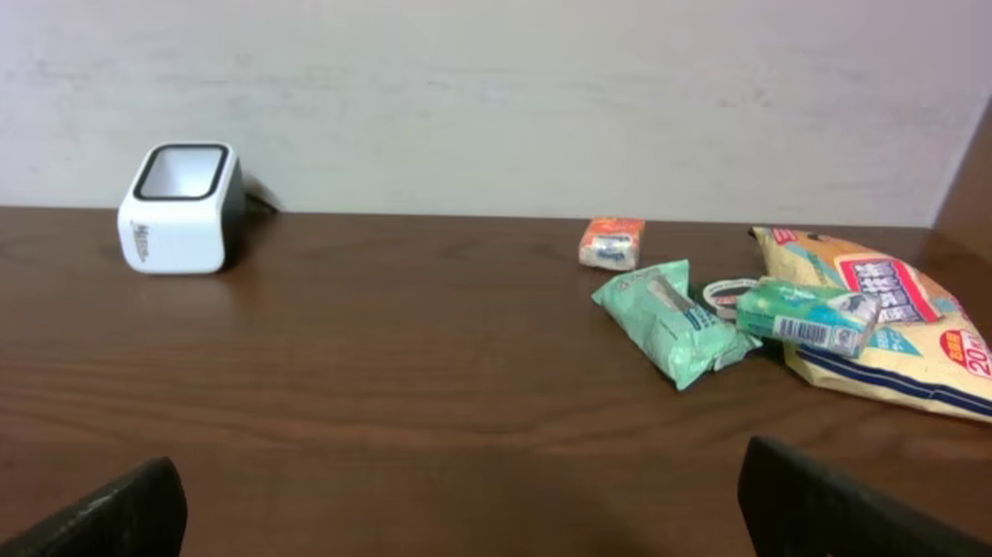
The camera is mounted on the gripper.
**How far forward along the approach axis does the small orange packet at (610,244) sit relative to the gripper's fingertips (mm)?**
Around 407 millimeters.

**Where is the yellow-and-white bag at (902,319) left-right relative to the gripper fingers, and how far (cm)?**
Right: 31.4 centimeters.

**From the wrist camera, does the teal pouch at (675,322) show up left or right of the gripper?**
Right.

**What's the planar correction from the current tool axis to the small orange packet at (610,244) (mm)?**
Right: 145 millimeters; down: 91 millimeters.

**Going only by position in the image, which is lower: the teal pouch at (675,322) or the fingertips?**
The fingertips.

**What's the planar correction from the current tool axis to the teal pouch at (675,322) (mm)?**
Right: 155 millimeters; down: 100 millimeters.

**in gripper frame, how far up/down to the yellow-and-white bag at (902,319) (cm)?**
Down: 9.8 centimeters.

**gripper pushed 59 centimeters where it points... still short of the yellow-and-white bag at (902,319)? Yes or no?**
No.

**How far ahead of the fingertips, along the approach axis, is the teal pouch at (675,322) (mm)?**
Around 265 millimeters.

